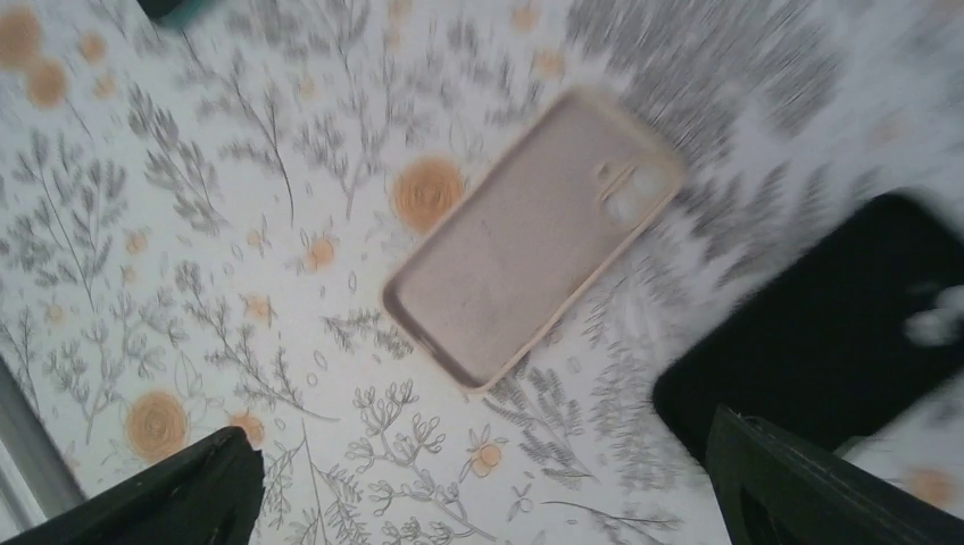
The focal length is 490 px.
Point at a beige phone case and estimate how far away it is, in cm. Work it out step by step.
Position in the image: (580, 184)
Endpoints: (424, 349), (639, 123)
Apparent size = √((639 - 424)² + (349 - 123)²) = 312 px
Physical size ≈ 15.7 cm
Distance = focal length · physical size / apparent size = 490 · 15.7 / 312 = 24.7 cm
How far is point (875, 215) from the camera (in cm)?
21.9
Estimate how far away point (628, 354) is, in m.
0.237
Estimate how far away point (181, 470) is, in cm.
7.4
